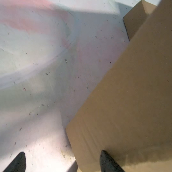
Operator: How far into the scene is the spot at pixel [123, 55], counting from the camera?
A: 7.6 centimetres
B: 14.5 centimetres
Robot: A
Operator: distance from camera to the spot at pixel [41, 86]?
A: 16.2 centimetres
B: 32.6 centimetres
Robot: A
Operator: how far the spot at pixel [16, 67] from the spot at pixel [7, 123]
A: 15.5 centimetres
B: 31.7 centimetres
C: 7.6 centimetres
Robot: C
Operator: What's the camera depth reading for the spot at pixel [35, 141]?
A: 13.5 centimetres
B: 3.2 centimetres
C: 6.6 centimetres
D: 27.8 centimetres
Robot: A
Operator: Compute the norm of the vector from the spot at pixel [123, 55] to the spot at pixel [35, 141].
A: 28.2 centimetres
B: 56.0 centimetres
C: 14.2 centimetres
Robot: C
